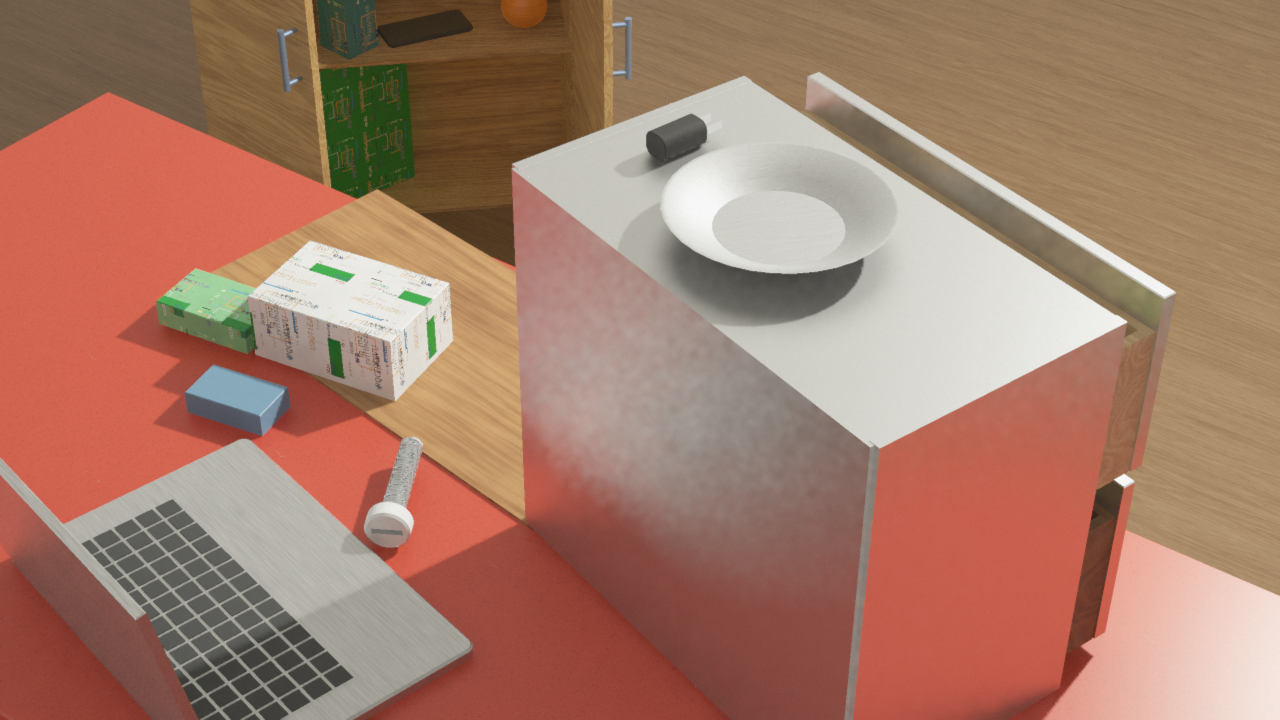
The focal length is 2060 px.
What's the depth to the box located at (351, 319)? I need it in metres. 1.80
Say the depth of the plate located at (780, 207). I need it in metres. 1.44
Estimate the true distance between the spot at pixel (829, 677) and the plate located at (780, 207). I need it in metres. 0.33
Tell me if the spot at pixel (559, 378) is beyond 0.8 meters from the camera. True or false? true
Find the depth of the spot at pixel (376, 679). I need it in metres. 1.54
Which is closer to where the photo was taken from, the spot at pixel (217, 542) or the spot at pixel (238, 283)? spot at pixel (217, 542)
